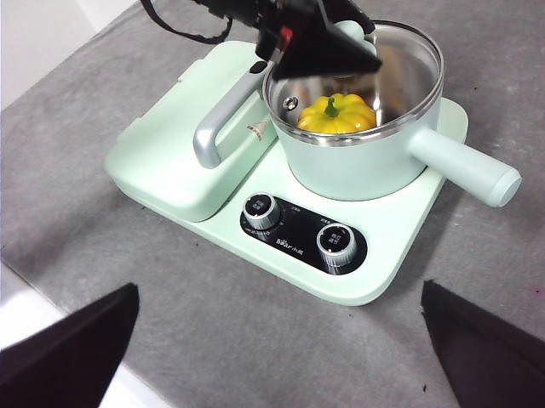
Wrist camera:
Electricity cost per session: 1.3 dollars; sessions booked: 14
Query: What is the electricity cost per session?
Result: 1.3 dollars
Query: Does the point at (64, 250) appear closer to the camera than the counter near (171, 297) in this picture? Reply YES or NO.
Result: NO.
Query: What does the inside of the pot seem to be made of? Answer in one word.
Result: Metal
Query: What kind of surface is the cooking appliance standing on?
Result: A grey tabletop
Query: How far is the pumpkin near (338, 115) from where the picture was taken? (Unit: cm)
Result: The camera is 37.0 centimetres from the pumpkin near (338, 115).
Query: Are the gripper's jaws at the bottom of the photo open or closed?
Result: Wide open
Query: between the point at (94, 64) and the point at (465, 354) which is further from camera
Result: The point at (94, 64) is further.
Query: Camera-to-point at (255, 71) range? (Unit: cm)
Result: The depth is 40.8 centimetres.
